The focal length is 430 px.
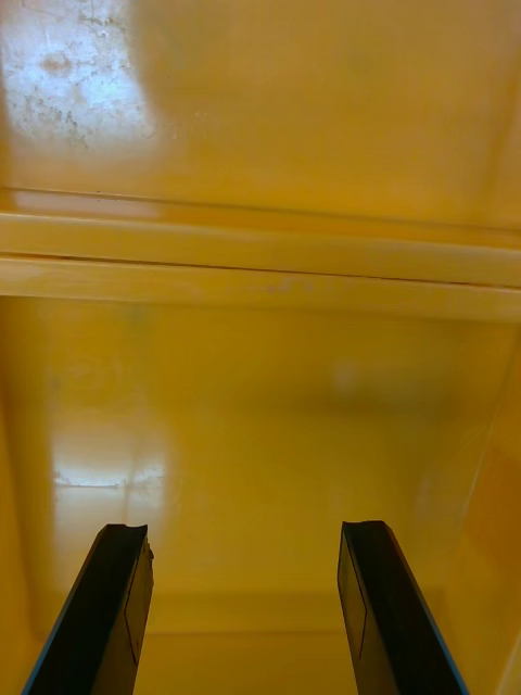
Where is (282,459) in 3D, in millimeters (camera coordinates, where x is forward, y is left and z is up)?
(271, -21, -78)

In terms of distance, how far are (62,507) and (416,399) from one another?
0.235m

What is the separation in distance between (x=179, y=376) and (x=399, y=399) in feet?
0.441

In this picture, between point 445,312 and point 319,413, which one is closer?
point 445,312

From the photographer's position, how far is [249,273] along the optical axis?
16.4cm

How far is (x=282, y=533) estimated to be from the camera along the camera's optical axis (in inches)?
11.51

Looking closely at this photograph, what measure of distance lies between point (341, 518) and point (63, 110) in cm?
29.0

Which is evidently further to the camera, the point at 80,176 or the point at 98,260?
the point at 80,176

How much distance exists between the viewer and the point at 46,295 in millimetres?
163

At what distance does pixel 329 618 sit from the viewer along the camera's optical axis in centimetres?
32.3

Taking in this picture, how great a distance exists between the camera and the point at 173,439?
26.1 centimetres

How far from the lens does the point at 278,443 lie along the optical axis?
0.267 metres

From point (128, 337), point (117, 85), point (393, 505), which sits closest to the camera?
point (117, 85)

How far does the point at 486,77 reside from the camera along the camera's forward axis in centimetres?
20.4

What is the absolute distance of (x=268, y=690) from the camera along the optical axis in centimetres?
30.9

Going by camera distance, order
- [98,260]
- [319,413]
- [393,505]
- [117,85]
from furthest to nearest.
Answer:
[393,505], [319,413], [117,85], [98,260]

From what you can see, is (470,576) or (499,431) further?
(470,576)

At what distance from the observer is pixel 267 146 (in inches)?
8.20

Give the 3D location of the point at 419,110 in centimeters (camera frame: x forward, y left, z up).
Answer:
(20.7, -8.3, 11.1)

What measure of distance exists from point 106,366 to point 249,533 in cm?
15.1

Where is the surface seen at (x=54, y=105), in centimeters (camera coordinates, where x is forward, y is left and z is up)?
(19.7, 9.1, 10.8)

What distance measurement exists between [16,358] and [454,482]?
0.287 meters

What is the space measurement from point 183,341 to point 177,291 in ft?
0.254
